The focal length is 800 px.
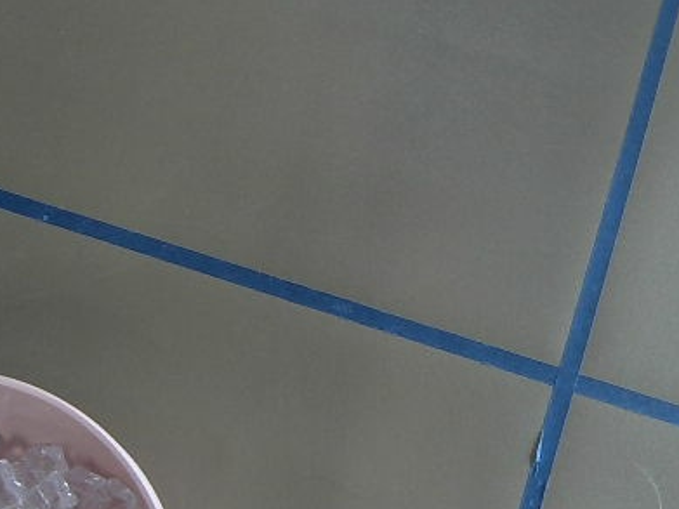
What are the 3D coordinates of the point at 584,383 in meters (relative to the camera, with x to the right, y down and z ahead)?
(0.126, 0.066, 0.414)

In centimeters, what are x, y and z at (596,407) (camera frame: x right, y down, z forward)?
(13.1, 7.8, 41.2)

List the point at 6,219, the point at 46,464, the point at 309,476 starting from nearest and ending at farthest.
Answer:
the point at 46,464 < the point at 309,476 < the point at 6,219

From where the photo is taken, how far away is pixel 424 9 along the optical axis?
0.455 m

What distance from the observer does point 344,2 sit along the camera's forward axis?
17.97 inches

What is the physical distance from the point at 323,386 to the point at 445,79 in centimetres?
18.1

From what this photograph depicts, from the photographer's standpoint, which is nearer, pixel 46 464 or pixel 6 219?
pixel 46 464

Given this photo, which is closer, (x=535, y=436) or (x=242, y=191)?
(x=535, y=436)

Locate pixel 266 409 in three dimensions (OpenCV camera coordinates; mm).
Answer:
(-38, 80, 413)

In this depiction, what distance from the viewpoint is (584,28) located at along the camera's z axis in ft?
1.484

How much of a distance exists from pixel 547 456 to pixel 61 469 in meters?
0.238

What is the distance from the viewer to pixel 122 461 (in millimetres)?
316

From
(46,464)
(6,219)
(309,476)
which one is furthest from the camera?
(6,219)

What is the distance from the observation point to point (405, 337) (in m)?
0.419

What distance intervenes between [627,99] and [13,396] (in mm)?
346

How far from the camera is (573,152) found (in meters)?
0.439

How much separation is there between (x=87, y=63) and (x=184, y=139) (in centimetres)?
7.2

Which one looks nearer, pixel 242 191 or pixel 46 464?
pixel 46 464

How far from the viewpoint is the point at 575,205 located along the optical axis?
43.3 centimetres

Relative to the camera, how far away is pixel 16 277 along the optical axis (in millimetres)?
427

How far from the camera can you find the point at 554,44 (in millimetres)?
451

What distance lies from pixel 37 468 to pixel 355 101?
0.249 m

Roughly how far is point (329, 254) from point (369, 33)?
12.8cm
